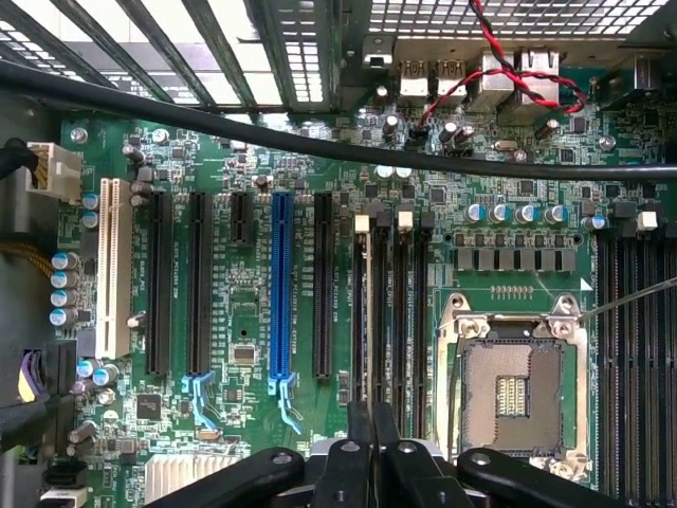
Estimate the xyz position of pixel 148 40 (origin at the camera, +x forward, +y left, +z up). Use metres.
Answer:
(0.146, 0.067, 0.077)

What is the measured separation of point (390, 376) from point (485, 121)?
138 mm

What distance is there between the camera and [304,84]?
7.12 inches

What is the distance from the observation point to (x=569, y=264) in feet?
0.671

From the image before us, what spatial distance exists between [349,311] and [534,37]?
0.148 meters

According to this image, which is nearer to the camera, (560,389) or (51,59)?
(51,59)

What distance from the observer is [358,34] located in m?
0.176

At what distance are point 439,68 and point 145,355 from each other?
198 millimetres

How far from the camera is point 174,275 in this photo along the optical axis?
0.210m

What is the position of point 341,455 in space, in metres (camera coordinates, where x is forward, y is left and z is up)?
(0.097, -0.001, -0.046)

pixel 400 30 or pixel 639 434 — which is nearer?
pixel 400 30

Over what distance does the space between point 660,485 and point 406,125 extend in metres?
0.220

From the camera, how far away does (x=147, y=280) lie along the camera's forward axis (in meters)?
0.206

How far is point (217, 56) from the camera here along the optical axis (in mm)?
158

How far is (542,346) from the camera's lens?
20.8cm

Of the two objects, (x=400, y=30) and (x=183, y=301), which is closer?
(x=400, y=30)

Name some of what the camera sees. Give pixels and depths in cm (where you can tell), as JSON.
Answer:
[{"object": "white end clips", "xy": [362, 222], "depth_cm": 19.1}, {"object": "bare CPU socket", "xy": [513, 393], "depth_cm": 20.8}, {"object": "thick black cable", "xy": [318, 143]}]

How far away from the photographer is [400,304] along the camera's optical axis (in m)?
0.206
